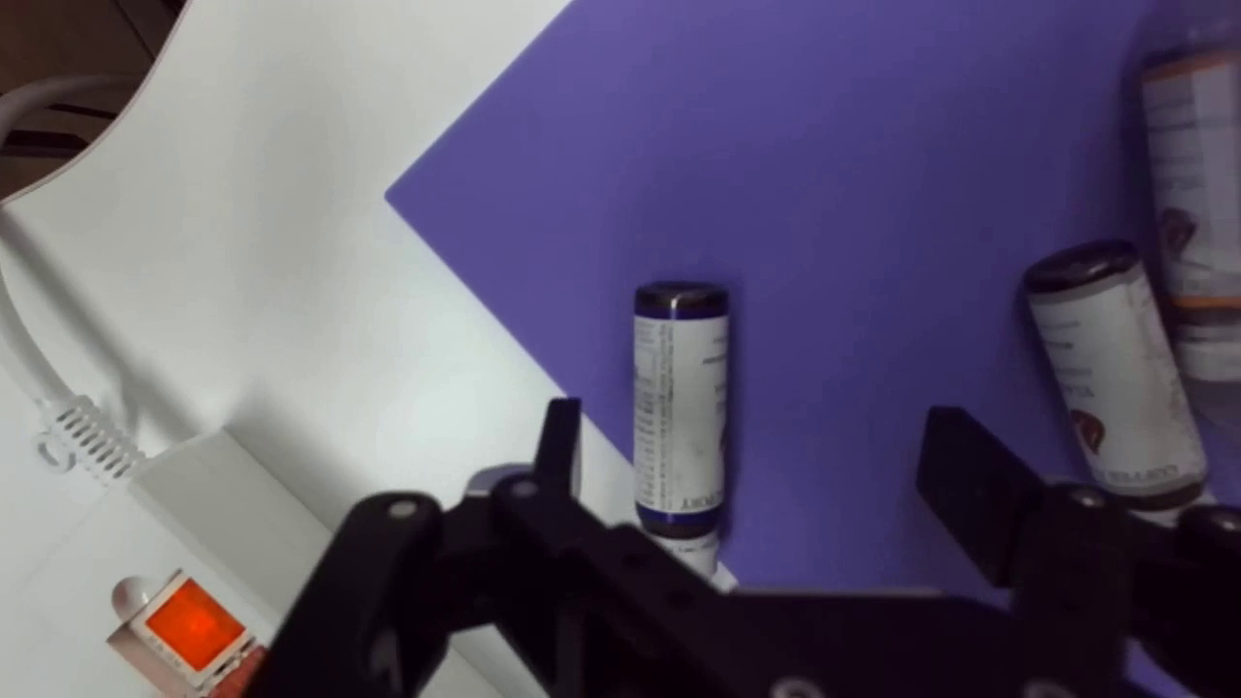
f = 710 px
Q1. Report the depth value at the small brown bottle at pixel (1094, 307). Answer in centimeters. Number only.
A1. 16.3

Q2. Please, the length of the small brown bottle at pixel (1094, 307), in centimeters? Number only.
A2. 6.7

